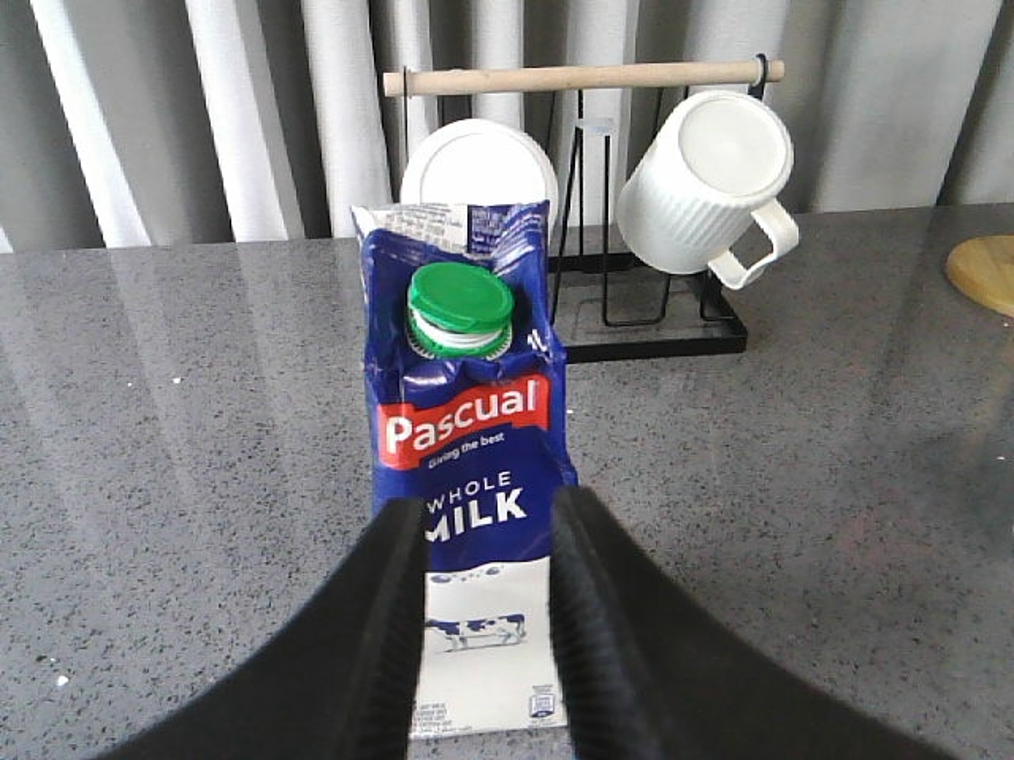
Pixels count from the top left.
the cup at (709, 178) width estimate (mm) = 98
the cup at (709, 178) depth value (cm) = 42.8
